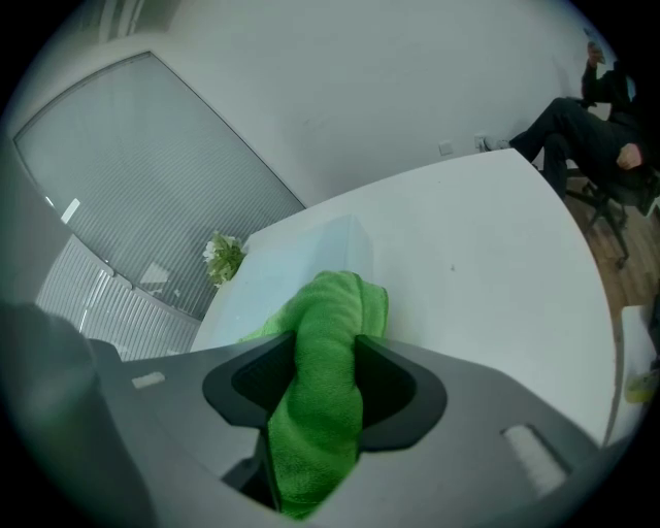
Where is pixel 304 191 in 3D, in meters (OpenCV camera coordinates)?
(-0.194, -0.553, 1.193)

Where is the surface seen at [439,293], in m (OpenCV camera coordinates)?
(0.098, 0.030, 0.119)

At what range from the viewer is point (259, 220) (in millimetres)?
951

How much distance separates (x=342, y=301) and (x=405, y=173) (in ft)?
0.869

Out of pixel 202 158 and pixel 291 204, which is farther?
pixel 291 204

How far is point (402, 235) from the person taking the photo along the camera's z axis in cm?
17.8

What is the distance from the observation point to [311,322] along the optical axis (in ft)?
0.309

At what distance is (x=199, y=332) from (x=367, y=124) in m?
1.332

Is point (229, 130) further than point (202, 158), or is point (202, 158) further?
point (229, 130)

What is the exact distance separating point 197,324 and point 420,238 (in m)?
0.942

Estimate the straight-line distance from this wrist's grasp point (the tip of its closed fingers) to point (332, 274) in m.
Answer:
0.044

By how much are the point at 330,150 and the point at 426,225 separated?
1.063 meters

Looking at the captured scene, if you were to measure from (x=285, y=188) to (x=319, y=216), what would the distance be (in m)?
0.981

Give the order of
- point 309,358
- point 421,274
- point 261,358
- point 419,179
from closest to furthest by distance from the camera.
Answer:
point 261,358, point 309,358, point 421,274, point 419,179

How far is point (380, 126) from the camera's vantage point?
2.514ft

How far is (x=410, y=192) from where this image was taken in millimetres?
210

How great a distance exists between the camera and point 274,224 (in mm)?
497

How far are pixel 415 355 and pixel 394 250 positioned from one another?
0.132m

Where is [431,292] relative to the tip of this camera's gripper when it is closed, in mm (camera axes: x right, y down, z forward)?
(99, -24, 17)

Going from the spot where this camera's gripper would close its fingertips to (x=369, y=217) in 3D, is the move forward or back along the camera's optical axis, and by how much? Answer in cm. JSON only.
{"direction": "forward", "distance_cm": 12.8}

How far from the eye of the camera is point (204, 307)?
2.137ft

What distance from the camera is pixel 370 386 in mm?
69

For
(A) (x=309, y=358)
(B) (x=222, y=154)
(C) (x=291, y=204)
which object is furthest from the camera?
(C) (x=291, y=204)

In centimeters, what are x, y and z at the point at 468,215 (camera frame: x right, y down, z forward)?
(15.6, -5.0, 13.6)

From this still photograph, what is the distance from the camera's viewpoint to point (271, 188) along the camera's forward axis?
1042mm

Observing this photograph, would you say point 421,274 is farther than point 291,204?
No

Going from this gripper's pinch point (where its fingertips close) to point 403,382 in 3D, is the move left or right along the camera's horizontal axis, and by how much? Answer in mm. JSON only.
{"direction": "right", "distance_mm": 37}
